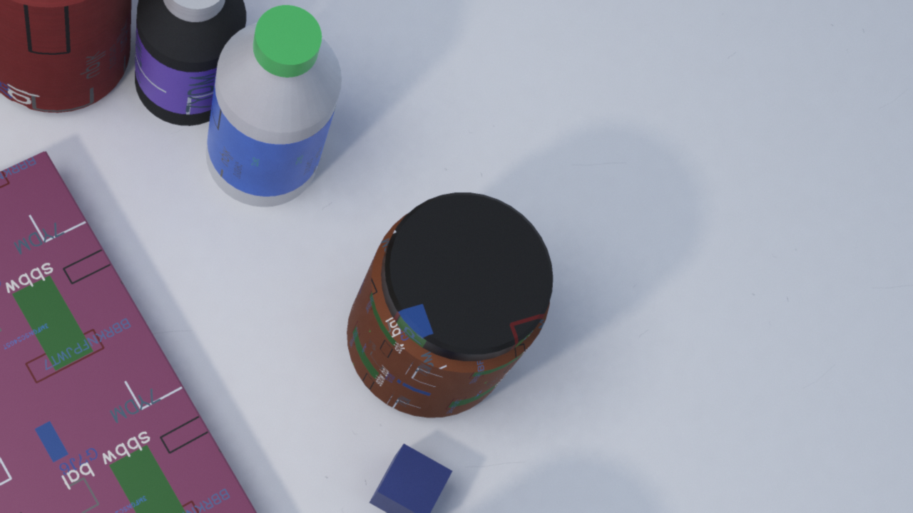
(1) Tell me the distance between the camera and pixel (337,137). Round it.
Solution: Around 0.87 metres
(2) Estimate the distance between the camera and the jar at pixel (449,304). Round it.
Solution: Around 0.73 metres
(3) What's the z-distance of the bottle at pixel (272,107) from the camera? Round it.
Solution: Around 0.75 metres
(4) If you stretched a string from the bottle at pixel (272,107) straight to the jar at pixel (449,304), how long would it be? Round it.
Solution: Around 0.12 metres
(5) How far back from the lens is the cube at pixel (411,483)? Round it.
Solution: Around 0.79 metres
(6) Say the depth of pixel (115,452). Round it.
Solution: Around 0.76 metres
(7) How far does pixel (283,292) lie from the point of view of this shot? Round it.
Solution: Around 0.84 metres
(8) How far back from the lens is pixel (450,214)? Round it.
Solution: Around 0.75 metres
